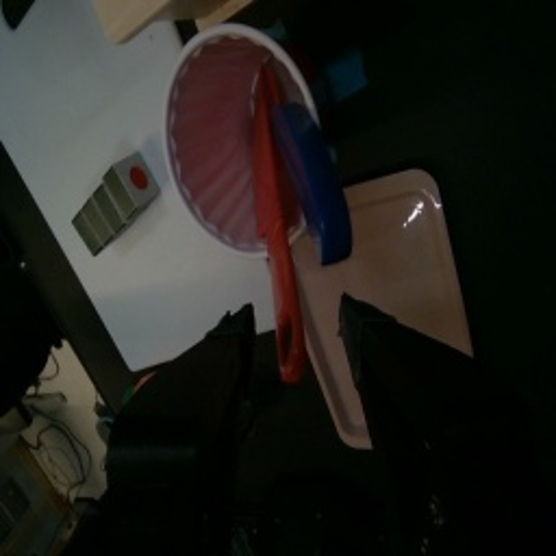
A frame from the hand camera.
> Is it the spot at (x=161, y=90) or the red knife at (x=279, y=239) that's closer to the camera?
The red knife at (x=279, y=239)
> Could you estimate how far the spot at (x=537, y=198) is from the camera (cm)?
24.5 centimetres
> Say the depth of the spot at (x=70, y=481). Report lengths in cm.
231.2 centimetres
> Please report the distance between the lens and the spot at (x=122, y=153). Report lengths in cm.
34.6 centimetres
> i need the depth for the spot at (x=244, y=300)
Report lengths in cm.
36.8 centimetres
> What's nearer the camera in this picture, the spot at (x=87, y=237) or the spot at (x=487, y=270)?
The spot at (x=487, y=270)
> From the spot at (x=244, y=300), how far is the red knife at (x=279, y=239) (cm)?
20.1 centimetres
